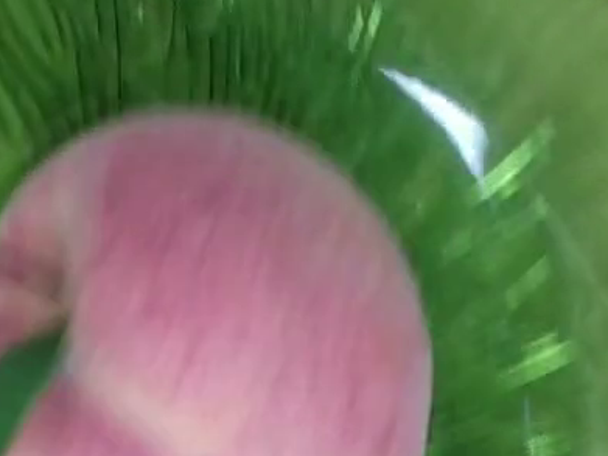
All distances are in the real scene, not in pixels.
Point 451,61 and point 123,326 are 8.3 centimeters apart.
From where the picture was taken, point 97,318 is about 19.8 centimeters away.
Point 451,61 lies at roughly 24.7 centimeters from the camera.
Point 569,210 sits 25.2 centimeters from the camera.
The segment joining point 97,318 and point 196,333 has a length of 1.4 centimeters.
